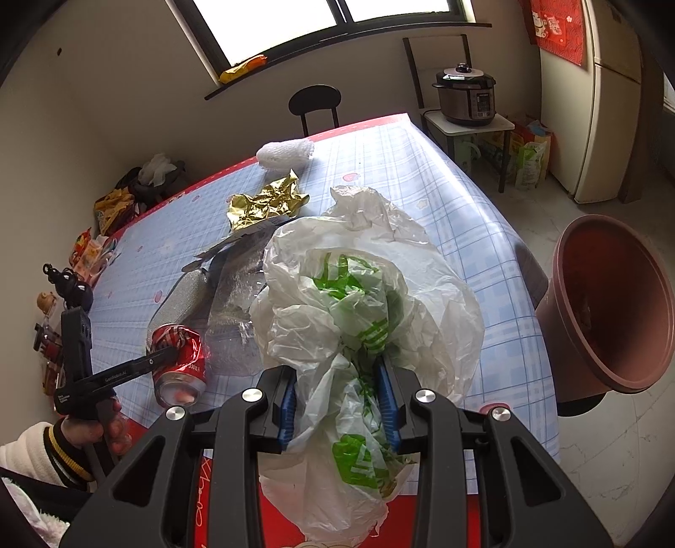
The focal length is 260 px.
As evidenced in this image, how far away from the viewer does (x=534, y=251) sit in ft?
3.07

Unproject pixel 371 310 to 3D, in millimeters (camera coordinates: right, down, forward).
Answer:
(13, 11, 95)

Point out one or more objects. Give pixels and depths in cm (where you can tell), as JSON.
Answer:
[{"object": "white-and-green plastic bag", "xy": [363, 304], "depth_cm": 9.5}, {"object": "can", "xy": [179, 358], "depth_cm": 24.6}, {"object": "brown bin", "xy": [608, 304]}]

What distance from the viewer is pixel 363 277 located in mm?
103

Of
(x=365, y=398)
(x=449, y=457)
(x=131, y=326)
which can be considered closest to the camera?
(x=449, y=457)

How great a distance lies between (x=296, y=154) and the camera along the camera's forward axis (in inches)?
17.14

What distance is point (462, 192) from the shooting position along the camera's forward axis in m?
0.26

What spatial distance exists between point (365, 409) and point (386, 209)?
10.5cm

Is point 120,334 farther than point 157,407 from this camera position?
Yes

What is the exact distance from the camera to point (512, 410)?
133 mm

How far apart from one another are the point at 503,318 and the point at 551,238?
121.6 cm

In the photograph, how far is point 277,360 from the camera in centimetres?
9.1

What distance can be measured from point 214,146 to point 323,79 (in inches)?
27.86

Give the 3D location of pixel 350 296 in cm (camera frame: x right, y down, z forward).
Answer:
(0.5, 0.6, 9.5)

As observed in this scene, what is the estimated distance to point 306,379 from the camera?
86 millimetres

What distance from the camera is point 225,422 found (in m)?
0.06

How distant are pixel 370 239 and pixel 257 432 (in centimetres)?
10.0

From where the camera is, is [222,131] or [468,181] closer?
[468,181]
